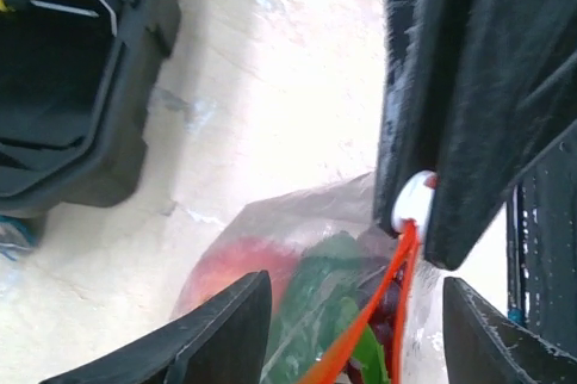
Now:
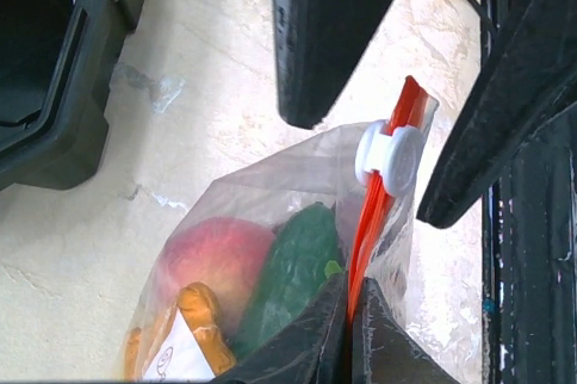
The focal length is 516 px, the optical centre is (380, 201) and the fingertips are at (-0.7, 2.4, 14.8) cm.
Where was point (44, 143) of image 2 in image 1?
[88, 165]
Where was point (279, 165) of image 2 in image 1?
[312, 195]
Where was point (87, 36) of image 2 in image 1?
[126, 65]
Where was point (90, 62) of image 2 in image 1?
[128, 89]
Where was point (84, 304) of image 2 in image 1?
[125, 315]
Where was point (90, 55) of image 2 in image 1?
[128, 82]
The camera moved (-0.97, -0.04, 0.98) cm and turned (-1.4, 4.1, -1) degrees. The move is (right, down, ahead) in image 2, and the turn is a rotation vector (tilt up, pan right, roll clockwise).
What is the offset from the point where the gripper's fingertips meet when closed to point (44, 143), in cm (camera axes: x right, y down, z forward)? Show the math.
Match in image 1: (88, 165)
Lens distortion: small
With the camera's turn undone = (88, 165) rotated by (1.4, -4.1, 1) degrees = (37, 145)
Shift in x = 37 - 44 = -7 px, too small to triangulate
Depth ~ 25.1 cm
Right of the camera ~ -16.6 cm
Down from the camera ~ -2.8 cm
Offset = (right, down, depth) - fingertips = (-16.6, -2.8, 25.1) - (-0.7, 2.4, 14.8) = (-15.9, -5.2, 10.3) cm
Between the fingers? no
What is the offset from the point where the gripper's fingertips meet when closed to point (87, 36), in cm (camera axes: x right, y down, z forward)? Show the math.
Match in image 1: (126, 65)
Lens distortion: small
With the camera's turn undone = (126, 65) rotated by (1.4, -4.1, 1) degrees = (79, 41)
Shift in x = 79 - 87 = -8 px, too small to triangulate
Depth ~ 26.8 cm
Right of the camera ~ -15.4 cm
Down from the camera ~ -8.7 cm
Offset = (right, down, depth) - fingertips = (-15.4, -8.7, 26.8) - (-0.7, 2.4, 14.8) = (-14.7, -11.1, 12.0) cm
Between the fingers? no
